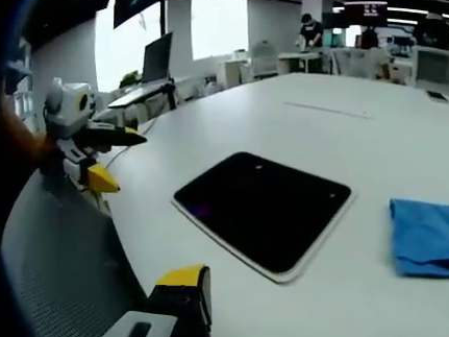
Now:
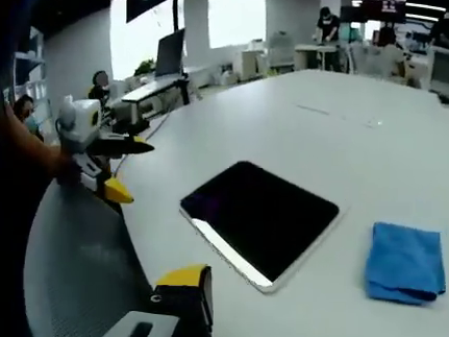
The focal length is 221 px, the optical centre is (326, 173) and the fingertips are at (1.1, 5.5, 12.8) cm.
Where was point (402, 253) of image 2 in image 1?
[425, 227]
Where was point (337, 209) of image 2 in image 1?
[348, 190]
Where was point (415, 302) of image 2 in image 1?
out of view
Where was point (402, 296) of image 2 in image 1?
[435, 269]
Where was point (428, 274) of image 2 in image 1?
out of view
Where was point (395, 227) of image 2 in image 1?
[412, 203]
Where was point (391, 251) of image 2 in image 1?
[414, 226]
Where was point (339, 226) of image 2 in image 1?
[352, 208]
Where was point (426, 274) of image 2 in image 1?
out of view
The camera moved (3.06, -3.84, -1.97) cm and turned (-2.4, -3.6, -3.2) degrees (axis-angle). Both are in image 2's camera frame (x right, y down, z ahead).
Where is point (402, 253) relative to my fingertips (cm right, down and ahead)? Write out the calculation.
Same point in image 1: (425, 227)
Lens distortion: large, but it has little effect on this depth
Without the rotation = (425, 227) rotated by (2.4, 3.6, 3.2) degrees = (438, 225)
Disparity in x = 438 − 402 = 36 px
Pixels from centre = 438 − 326 = 112 px
Depth = (focal length × move right − pixels from centre × move ahead) ÷ disparity = (221 × 3.06 − 112 × (-1.97)) ÷ 36 = (676.26 − (-220.64)) ÷ 36 = 896.9 ÷ 36 = 24.9 cm
Right of the camera ≈ 9.4 cm
Down from the camera ≈ 10.0 cm
Offset = (right, down, depth) − fingertips = (9.4, 10.0, 24.9) − (1.1, 5.5, 12.8) = (8.3, 4.5, 12.1) cm
Would closing now pinch that exact spot? no
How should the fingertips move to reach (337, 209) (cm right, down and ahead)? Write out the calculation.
Same point in image 1: (348, 190)
Lens distortion: small
Without the rotation = (348, 190) rotated by (2.4, 3.6, 3.2) degrees = (361, 182)
Disparity in y = 182 − 209 = -27 px
Pixels from centre = 182 − 173 = 9 px
Depth = (focal length × move down − pixels from centre × move ahead) ÷ disparity = (221 × (-3.84) − 9 × (-1.97)) ÷ (-27) = (-848.64 − (-17.73)) ÷ (-27) = -830.91 ÷ (-27) = 30.8 cm
Right of the camera = (x − centre x) × depth ÷ focal length = (337 − 326) × 30.8 ÷ 221 = 1.5 cm
Down from the camera = (y − centre y) × depth ÷ focal length = (209 − 173) × 30.8 ÷ 221 = 5.0 cm
Offset = (right, down, depth) − fingertips = (1.5, 5.0, 30.8) − (1.1, 5.5, 12.8) = (0.4, -0.5, 18.0) cm
Would closing now pinch that exact spot? no
